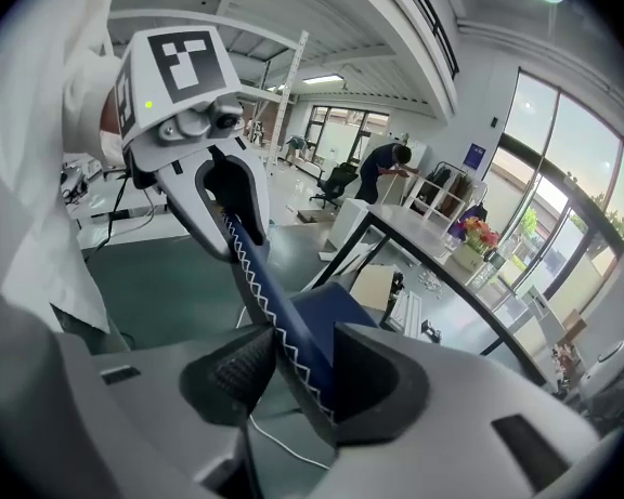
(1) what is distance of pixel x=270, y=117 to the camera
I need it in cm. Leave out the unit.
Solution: 503
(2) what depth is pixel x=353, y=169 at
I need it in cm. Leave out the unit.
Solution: 292
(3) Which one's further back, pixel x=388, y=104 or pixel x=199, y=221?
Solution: pixel x=388, y=104
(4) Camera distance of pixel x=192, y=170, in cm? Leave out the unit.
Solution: 11
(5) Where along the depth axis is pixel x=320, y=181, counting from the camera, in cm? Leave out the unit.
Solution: 334
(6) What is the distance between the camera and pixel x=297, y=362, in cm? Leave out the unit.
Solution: 9
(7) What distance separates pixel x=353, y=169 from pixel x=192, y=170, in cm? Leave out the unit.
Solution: 330
